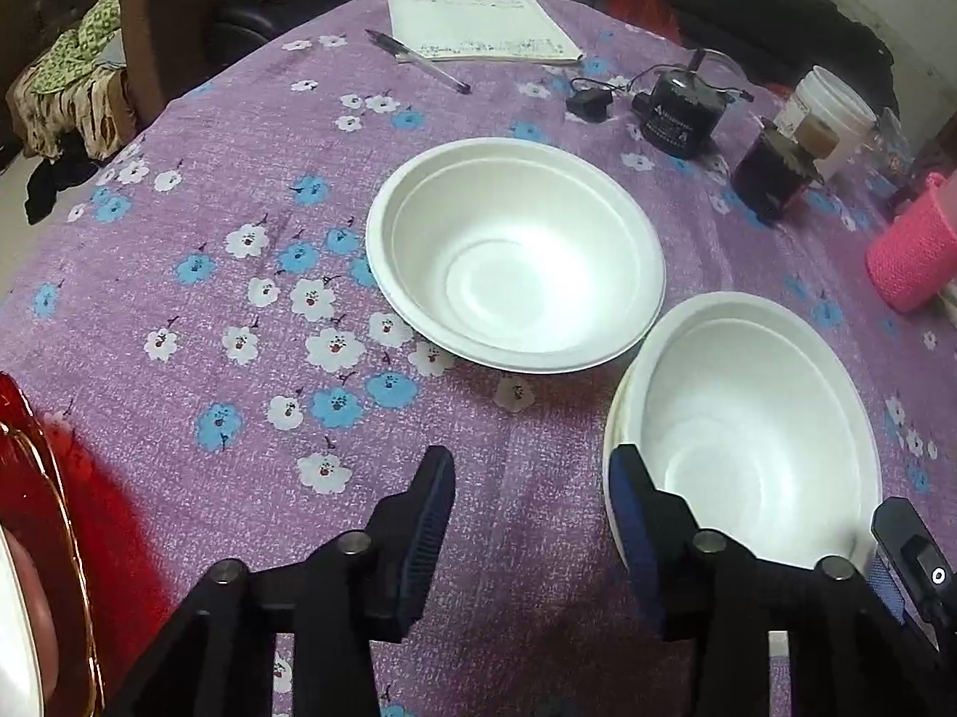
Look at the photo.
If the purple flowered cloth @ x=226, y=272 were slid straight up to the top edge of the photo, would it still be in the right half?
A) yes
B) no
B)
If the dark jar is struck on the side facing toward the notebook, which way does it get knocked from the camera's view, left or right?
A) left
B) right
B)
